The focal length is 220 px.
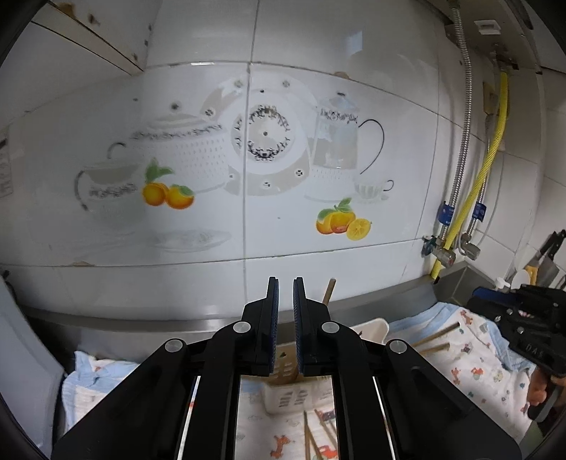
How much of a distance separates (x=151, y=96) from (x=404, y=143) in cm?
35.9

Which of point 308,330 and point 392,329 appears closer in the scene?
point 308,330

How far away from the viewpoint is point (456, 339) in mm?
376

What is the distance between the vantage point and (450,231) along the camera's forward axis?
0.411 meters

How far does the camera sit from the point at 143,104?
0.180 metres

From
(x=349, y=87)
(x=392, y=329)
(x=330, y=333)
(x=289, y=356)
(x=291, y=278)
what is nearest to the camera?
(x=330, y=333)

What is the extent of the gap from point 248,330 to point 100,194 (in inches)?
10.35

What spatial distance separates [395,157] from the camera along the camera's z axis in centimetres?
29.9

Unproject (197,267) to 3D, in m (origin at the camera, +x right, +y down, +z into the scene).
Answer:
(-0.118, 0.051, 0.284)

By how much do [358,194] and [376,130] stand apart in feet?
0.331

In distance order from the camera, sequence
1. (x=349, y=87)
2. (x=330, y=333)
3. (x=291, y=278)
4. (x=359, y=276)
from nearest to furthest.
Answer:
(x=330, y=333), (x=349, y=87), (x=291, y=278), (x=359, y=276)

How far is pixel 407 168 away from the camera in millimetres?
315

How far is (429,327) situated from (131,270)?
0.643 m

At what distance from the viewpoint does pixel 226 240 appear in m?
0.281

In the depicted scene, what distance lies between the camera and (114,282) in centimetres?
25.5

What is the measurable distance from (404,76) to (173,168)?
0.359 metres

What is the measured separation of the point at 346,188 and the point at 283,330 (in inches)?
9.68

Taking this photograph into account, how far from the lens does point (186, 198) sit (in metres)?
0.243

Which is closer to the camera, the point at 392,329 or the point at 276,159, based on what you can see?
the point at 276,159

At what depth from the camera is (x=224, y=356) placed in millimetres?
63

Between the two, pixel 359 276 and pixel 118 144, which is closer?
pixel 118 144

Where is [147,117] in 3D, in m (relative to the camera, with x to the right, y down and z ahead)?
(-0.152, -0.125, 0.189)

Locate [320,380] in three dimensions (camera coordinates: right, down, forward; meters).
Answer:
(0.043, 0.177, 0.213)
